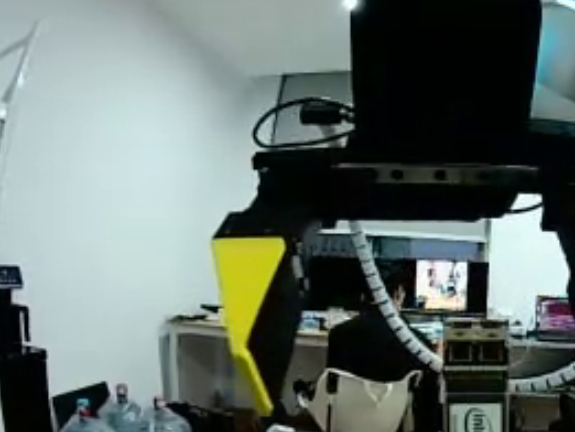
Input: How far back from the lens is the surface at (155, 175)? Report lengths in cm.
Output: 279.1 centimeters
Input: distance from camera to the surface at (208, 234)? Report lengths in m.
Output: 3.300 meters
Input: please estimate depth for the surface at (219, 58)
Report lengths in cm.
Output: 329.0 centimeters
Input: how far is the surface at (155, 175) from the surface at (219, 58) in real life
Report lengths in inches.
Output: 40.8 inches
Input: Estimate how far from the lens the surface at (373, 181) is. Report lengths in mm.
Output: 164 millimeters
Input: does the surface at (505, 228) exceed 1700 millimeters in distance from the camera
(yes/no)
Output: yes
